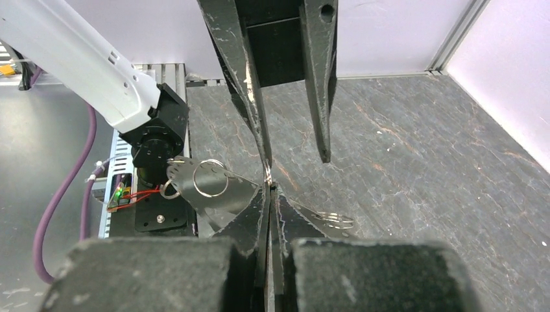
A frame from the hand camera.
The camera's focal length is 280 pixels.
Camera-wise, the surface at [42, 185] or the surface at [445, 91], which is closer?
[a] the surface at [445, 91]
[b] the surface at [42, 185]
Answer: b
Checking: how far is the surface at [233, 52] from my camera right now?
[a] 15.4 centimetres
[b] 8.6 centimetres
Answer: a
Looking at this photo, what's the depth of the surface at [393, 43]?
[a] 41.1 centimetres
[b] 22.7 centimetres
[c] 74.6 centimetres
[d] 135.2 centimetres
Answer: c
